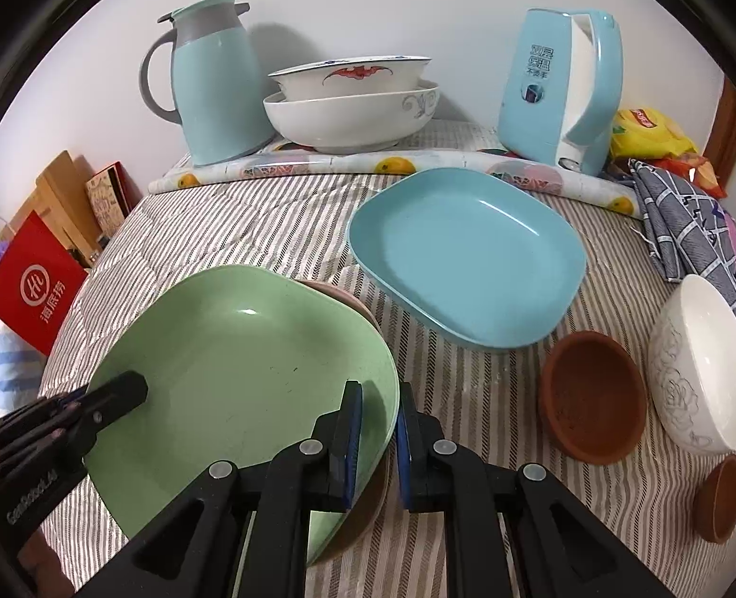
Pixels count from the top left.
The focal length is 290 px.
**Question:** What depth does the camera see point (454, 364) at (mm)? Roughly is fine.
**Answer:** 150 millimetres.

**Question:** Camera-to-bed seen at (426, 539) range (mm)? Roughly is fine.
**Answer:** 98 millimetres.

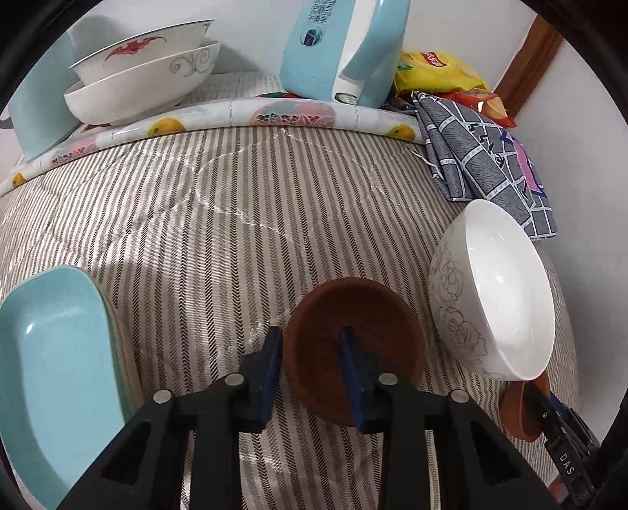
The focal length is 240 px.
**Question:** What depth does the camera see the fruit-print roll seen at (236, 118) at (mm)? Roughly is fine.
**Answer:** 179 millimetres.

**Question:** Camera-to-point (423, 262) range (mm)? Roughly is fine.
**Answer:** 170 millimetres.

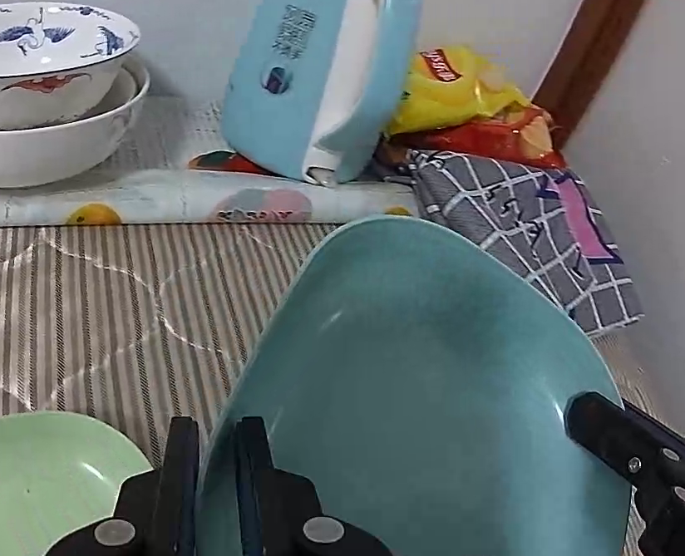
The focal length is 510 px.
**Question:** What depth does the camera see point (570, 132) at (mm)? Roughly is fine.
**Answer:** 703 millimetres.

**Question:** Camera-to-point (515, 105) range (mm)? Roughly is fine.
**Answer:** 515 millimetres.

